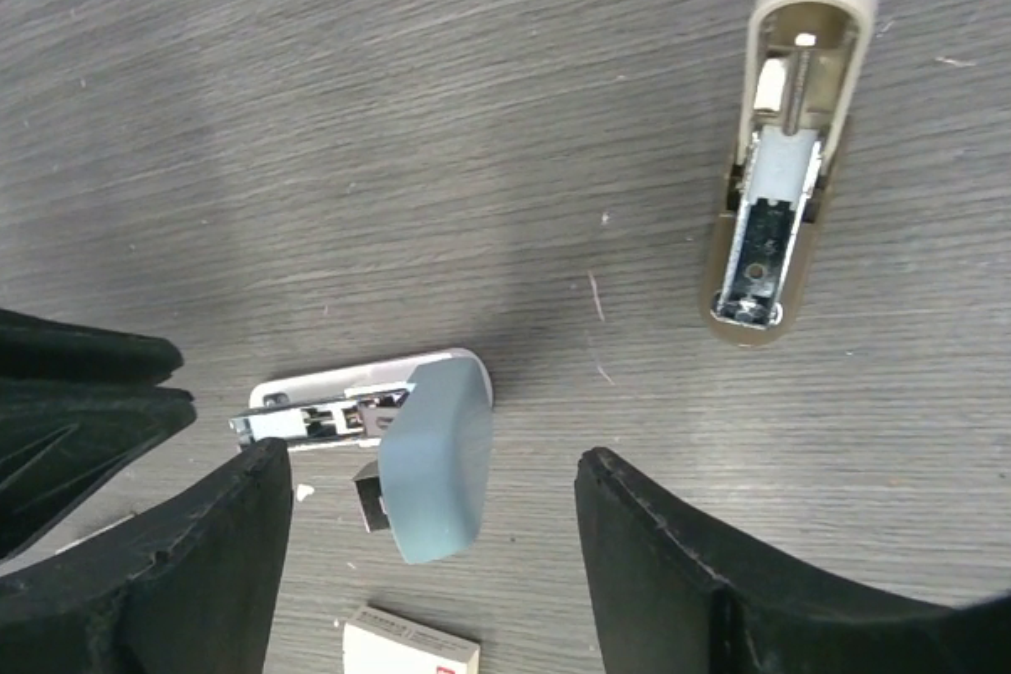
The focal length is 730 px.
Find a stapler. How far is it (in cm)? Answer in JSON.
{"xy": [813, 15], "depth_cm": 13.6}
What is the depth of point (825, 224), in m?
0.199
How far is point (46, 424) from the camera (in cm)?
21.8
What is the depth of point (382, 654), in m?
0.294
